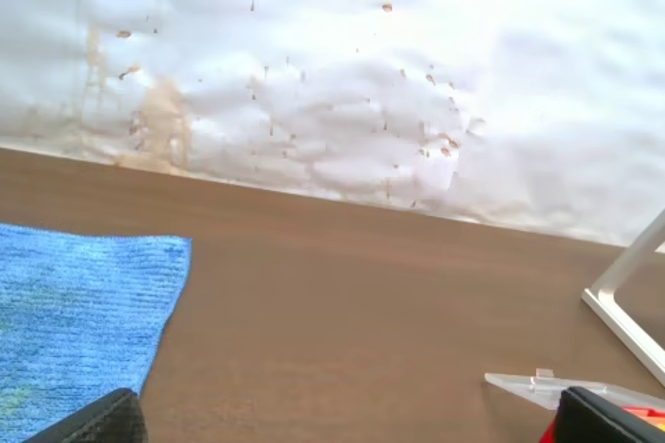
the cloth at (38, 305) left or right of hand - left
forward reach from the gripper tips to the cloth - 19.4 cm
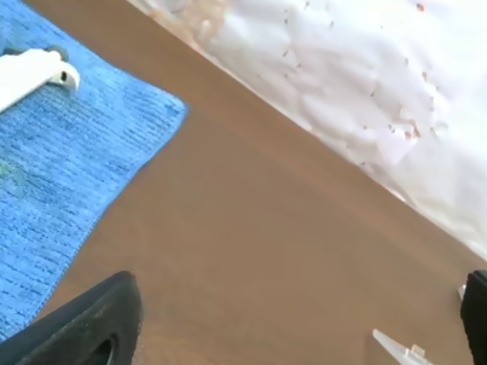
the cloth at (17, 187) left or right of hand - left
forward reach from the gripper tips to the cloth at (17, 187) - 13.2 cm
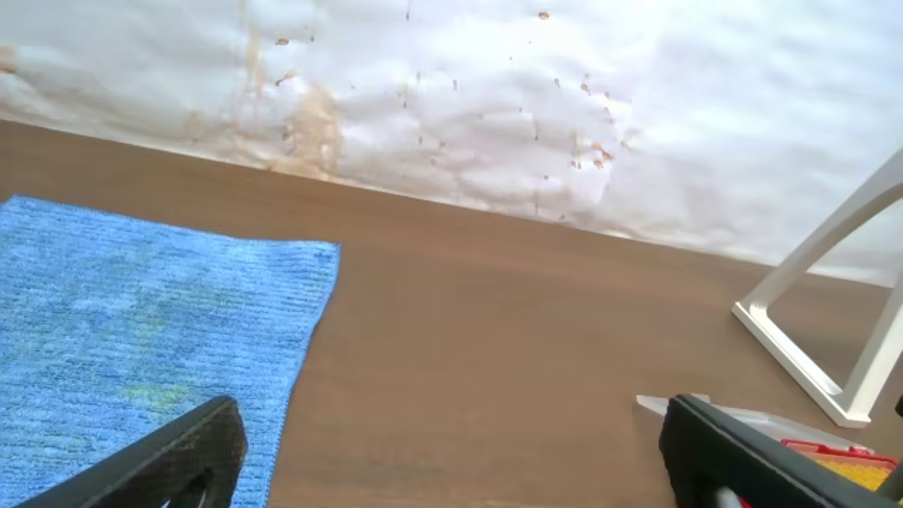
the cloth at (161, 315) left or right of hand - left
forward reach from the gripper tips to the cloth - 19.4 cm
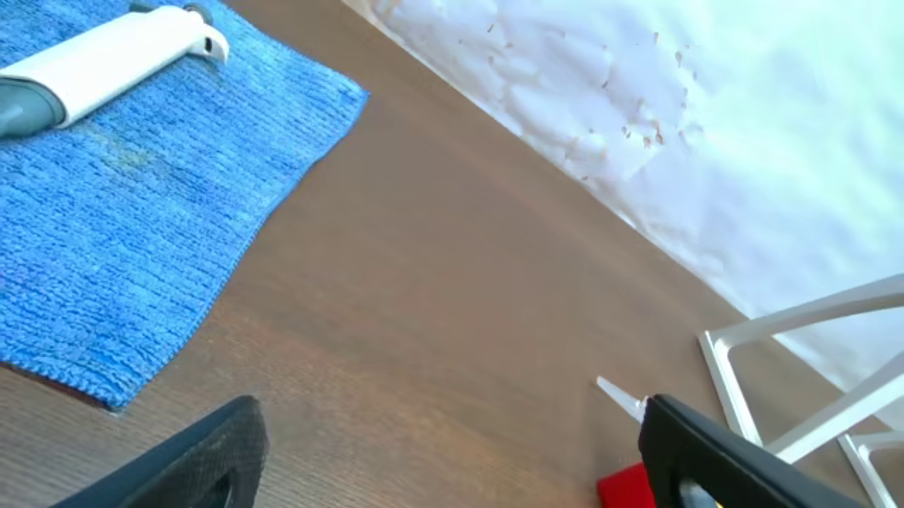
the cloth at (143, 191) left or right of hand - left
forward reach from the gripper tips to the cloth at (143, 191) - 13.5 cm
